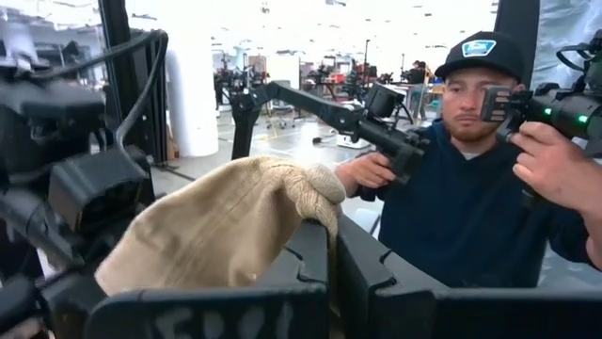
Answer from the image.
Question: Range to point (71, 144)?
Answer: approx. 24 cm

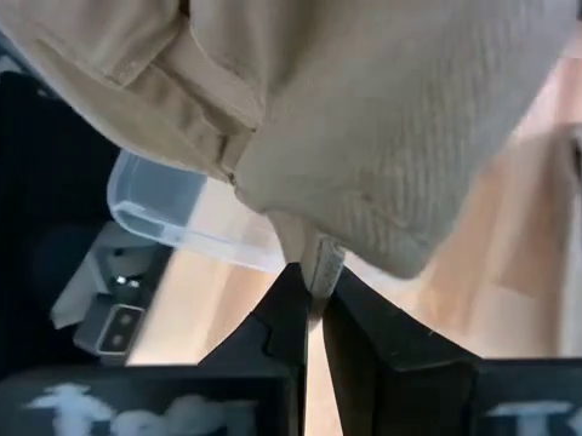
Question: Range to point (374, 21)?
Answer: approx. 8 cm

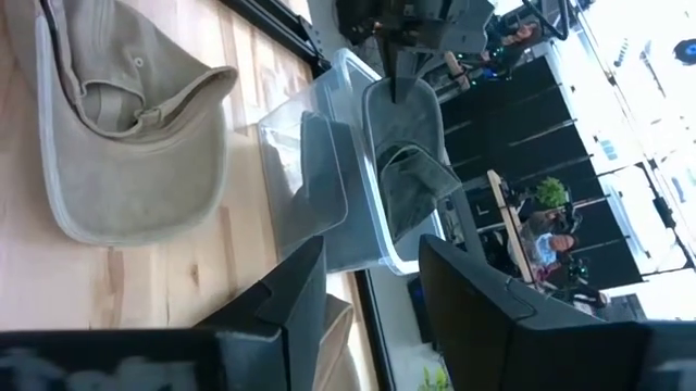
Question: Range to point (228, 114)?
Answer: approx. 42 cm

